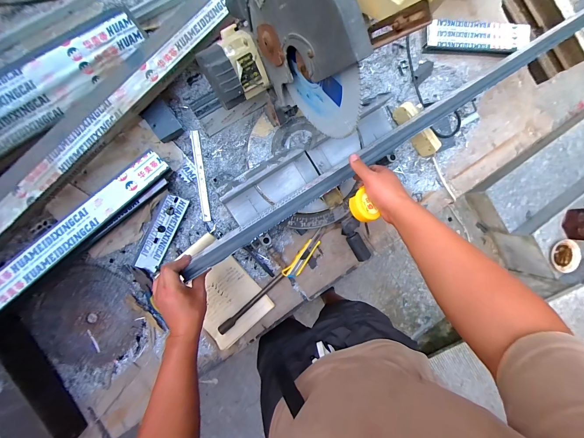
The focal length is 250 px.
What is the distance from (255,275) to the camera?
0.68 meters

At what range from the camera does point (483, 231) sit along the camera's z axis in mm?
1554

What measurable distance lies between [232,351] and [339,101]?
0.65 metres

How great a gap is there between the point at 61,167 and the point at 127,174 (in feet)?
0.35

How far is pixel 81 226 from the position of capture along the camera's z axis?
52.9 centimetres

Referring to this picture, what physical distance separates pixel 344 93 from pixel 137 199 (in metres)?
0.51

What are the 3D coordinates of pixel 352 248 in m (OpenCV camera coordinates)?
(0.166, 0.079, 0.668)

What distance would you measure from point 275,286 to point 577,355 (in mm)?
554

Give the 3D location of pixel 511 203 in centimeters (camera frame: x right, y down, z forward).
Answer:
(126.4, -9.2, 141.0)

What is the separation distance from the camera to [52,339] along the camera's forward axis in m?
0.64

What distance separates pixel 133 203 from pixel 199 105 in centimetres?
28.8

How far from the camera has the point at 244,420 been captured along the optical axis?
1424 mm

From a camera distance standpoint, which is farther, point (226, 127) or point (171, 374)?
point (226, 127)

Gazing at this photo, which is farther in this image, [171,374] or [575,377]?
[171,374]

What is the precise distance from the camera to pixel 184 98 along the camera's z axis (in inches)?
25.09

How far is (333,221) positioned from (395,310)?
3.667 feet

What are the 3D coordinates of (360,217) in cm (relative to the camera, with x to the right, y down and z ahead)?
(13.4, -0.3, 48.0)

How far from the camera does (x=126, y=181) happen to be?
1.820 ft

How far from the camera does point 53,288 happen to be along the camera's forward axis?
0.63 m

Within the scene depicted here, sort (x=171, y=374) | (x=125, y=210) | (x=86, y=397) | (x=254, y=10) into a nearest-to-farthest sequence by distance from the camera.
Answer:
(x=254, y=10) < (x=171, y=374) < (x=125, y=210) < (x=86, y=397)

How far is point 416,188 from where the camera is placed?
735mm

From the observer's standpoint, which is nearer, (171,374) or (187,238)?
(171,374)

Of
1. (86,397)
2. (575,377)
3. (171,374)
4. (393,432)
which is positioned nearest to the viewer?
(575,377)
